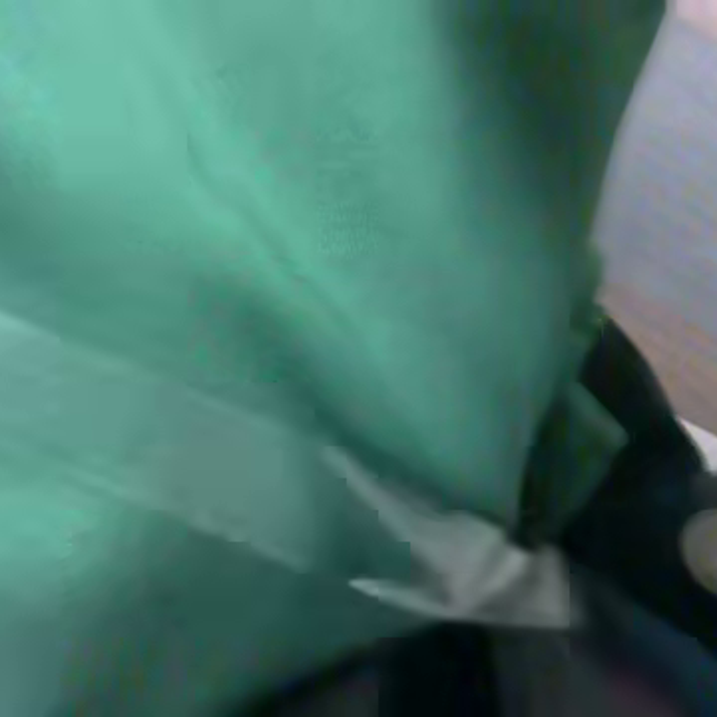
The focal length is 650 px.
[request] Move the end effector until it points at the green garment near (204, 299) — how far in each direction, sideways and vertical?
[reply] 6.4 centimeters left, 1.2 centimeters up
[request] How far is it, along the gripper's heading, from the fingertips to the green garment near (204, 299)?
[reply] about 9.4 centimeters
